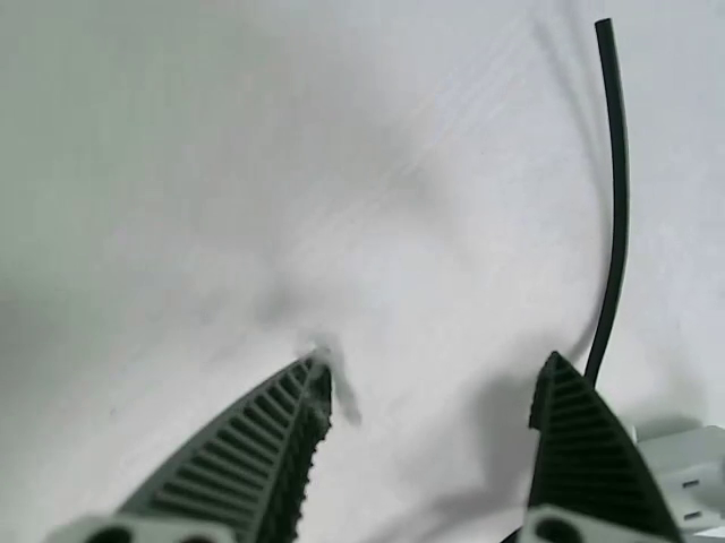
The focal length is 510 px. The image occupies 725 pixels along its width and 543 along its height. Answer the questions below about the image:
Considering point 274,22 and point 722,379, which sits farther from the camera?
point 722,379

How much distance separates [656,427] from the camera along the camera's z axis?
0.186 m

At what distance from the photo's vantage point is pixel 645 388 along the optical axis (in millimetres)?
183

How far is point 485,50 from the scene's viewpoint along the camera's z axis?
0.151m

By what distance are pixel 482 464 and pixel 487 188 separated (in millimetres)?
89

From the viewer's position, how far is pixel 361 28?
14.2 cm

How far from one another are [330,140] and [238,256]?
0.041 m

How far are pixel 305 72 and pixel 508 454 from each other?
0.441 ft

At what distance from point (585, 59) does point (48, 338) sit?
0.568 ft

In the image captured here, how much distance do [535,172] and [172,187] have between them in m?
0.108

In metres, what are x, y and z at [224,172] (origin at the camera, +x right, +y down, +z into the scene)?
(-0.034, -0.024, 0.138)

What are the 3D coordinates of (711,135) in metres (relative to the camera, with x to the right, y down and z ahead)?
(0.123, -0.044, 0.176)

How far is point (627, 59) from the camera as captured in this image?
163mm

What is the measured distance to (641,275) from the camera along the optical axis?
0.176 m

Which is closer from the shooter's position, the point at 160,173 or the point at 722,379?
the point at 160,173

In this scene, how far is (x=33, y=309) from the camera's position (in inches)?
5.12

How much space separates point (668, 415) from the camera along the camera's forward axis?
187mm

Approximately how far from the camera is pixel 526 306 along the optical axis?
0.165 meters

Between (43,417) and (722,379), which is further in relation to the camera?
(722,379)

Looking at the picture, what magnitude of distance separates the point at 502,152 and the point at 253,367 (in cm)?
9.8

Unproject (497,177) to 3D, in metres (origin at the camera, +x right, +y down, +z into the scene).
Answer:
(0.045, -0.027, 0.158)
